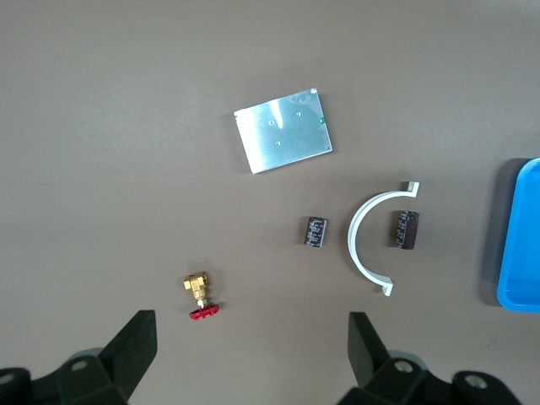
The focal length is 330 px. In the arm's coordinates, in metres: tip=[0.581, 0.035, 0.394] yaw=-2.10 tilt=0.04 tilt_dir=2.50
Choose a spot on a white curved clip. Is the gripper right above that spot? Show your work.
White curved clip: pixel (353, 237)
Going straight down, the gripper lands at: (267, 212)
Error right in the image ≈ 0.141 m
Error up in the image ≈ -0.041 m
Image right, in the arm's axes = (cos(yaw), sin(yaw)) = (cos(-2.10), sin(-2.10)) = (-0.505, -0.863)
Image up, in the arm's axes = (-sin(yaw), cos(yaw)) = (0.863, -0.505)
Move = error right × image right + error up × image up = 0.141 × (-0.505, -0.863) + (-0.041) × (0.863, -0.505) = (-0.107, -0.101) m
New position = tip + move = (0.581, 0.035) + (-0.107, -0.101) = (0.474, -0.066) m
Length of the move = √((-0.107)² + (-0.101)²) = 0.147 m
Lined up (within 0.02 m)? 0.147 ≥ 0.02, so no
